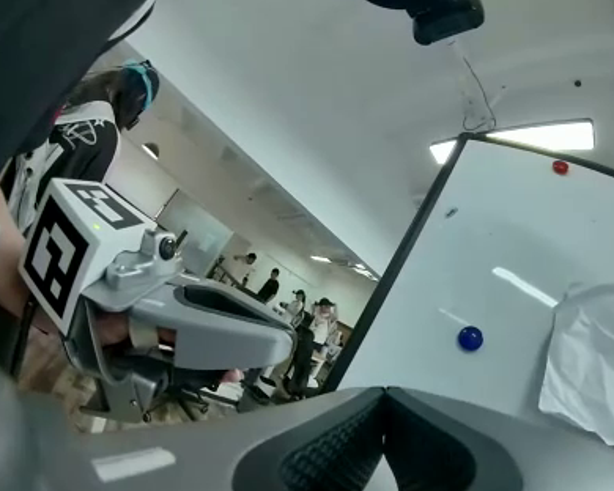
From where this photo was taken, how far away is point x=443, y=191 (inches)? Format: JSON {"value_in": 13.9}
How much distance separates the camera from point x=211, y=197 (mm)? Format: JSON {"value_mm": 5317}
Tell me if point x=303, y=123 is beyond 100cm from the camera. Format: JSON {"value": true}
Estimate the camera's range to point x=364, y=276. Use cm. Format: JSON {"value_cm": 462.6}
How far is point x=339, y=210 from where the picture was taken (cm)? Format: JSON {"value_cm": 359.5}
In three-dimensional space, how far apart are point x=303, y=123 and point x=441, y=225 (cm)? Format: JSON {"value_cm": 305.5}
